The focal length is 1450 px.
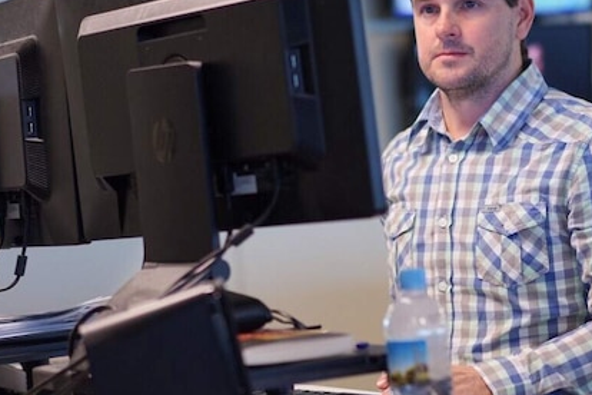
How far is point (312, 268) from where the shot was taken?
5.38 meters

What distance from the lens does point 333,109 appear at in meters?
1.57

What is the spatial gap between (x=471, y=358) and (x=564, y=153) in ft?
1.11

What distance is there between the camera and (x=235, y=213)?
1.67m

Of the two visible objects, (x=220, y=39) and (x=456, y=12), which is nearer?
(x=220, y=39)

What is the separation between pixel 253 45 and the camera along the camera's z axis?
1.57 metres

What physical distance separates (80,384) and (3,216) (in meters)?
0.48

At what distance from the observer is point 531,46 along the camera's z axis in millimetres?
5875

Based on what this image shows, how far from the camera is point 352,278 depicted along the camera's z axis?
5.46 meters

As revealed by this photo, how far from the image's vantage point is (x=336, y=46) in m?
1.55

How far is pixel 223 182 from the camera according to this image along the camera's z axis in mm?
1644

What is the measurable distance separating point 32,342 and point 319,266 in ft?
11.0

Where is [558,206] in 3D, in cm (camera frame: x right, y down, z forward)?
(39, 1, 214)

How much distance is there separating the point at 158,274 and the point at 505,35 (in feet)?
2.82

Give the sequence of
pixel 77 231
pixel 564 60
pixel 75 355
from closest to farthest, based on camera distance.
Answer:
pixel 75 355
pixel 77 231
pixel 564 60

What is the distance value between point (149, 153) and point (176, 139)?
52 millimetres

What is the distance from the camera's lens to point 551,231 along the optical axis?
84.2 inches

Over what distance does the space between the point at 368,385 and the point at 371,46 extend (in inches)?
51.6

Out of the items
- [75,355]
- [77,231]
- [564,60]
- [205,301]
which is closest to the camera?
[205,301]

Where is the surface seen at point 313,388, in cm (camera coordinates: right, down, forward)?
(3, 34, 257)

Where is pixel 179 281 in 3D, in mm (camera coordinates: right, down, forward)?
(-126, 91, 1597)

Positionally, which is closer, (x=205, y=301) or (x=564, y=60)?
(x=205, y=301)

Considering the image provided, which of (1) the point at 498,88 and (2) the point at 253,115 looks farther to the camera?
(1) the point at 498,88
